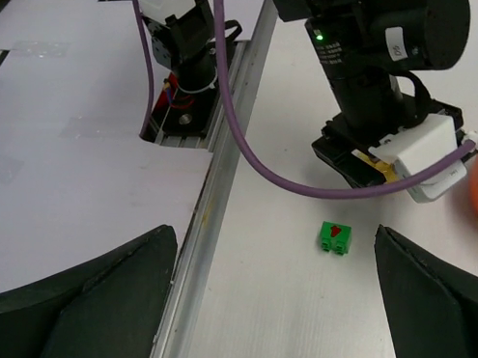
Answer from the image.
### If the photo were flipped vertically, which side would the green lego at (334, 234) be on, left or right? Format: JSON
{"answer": "right"}

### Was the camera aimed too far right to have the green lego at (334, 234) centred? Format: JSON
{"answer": "no"}

